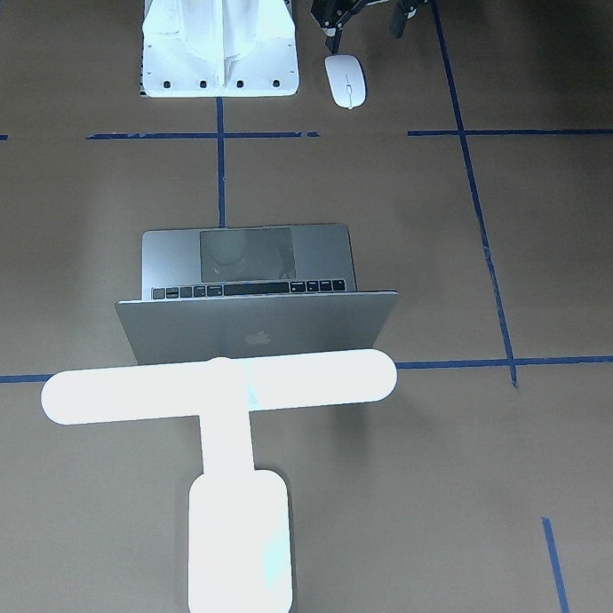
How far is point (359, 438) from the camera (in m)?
0.81
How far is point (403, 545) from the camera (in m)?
0.75
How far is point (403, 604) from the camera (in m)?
0.73
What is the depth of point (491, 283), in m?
0.91
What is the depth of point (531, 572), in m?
0.74
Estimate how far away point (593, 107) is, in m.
1.06
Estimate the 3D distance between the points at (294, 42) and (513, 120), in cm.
39.9
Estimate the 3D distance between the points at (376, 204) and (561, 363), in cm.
35.4
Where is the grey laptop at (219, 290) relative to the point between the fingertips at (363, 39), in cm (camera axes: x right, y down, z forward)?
-18.8, 31.4, 10.3
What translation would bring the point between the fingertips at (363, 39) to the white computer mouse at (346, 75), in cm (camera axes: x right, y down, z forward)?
1.1, -4.9, 25.8
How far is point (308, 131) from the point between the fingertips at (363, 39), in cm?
25.1
